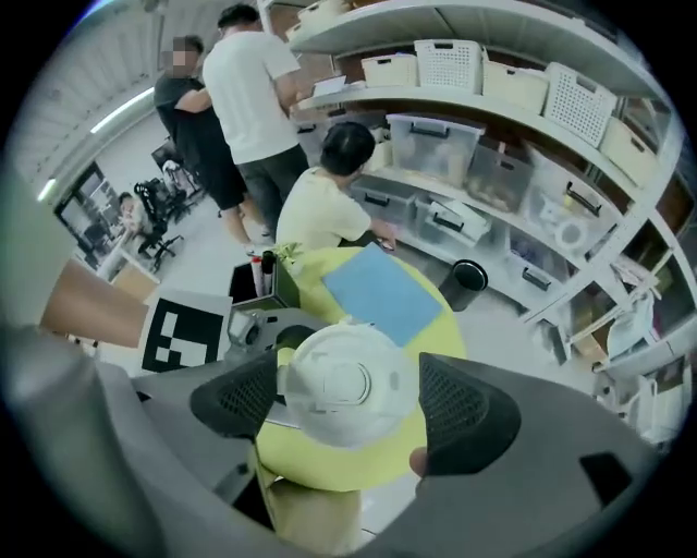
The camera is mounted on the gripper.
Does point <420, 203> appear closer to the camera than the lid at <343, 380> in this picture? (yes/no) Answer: No.
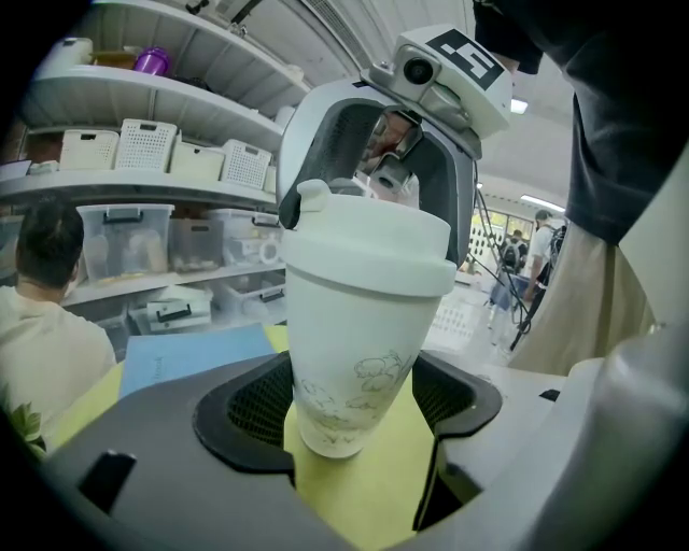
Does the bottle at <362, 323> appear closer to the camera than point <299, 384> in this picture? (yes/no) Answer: Yes.
